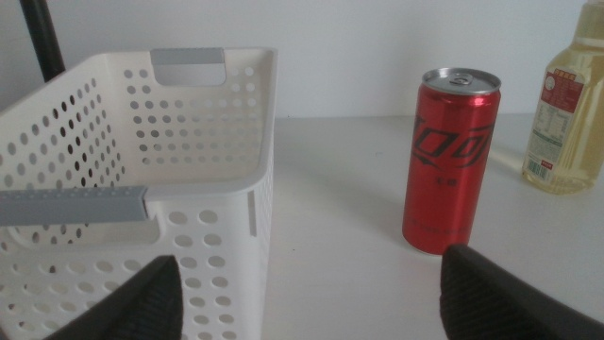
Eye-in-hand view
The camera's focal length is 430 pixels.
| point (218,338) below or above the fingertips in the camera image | Below |
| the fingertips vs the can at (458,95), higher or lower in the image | Lower |
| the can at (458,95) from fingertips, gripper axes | Right: 0.102 m, up: 0.015 m, forward: 0.188 m |
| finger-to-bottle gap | 0.409 m |
